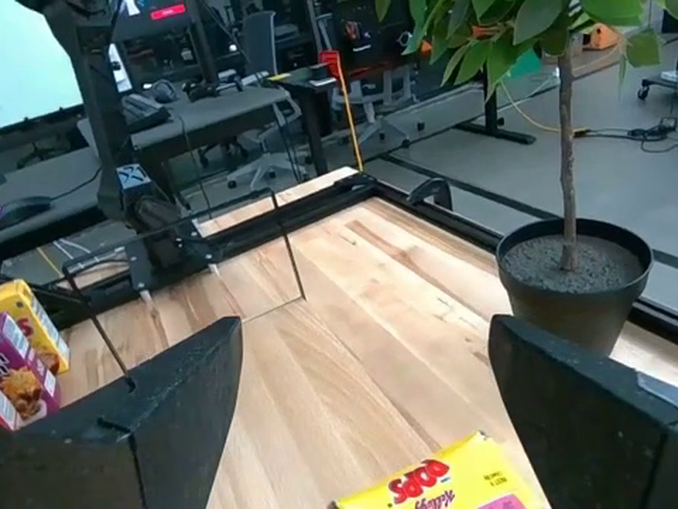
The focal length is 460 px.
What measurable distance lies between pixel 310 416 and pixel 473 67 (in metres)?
0.29

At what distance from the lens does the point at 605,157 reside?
9.578 feet

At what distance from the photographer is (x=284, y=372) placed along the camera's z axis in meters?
0.42

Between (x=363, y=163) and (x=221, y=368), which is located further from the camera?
(x=363, y=163)

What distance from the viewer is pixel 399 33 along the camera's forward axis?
2.46 metres

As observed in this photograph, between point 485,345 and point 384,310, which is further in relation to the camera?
point 384,310

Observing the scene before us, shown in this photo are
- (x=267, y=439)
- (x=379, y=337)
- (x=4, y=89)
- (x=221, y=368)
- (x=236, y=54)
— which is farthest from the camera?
(x=236, y=54)

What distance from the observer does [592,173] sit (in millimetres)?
2767

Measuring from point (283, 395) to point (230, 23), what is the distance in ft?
12.16

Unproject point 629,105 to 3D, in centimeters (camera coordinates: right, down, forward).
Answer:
(225.0, -115.7, 358.8)

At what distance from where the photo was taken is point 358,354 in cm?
49.3

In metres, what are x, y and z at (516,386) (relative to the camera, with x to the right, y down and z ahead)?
(0.036, 0.027, 0.093)

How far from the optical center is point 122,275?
0.72m

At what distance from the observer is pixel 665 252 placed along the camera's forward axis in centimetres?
199.1

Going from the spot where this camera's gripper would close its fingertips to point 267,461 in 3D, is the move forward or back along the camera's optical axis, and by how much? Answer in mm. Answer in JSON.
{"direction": "forward", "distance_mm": 235}

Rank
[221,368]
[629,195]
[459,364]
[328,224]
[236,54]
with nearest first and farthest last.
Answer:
[221,368] < [459,364] < [328,224] < [629,195] < [236,54]

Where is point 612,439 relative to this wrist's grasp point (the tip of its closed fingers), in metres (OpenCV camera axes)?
(0.032, 0.008, -0.042)

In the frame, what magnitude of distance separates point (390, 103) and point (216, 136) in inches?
113.55

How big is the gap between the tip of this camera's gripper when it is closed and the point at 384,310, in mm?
446

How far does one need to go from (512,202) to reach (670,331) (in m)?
2.37

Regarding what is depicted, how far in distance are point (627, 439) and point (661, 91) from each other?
15.237ft

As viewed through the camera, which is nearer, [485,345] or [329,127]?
[485,345]

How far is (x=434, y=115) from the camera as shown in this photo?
13.303ft

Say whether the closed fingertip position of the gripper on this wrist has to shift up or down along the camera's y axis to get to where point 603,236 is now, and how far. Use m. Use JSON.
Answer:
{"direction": "up", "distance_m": 0.035}

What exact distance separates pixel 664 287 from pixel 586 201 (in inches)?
32.23

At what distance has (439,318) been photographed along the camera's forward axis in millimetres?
515

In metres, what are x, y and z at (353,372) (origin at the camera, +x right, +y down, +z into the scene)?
(0.013, 0.106, 0.410)
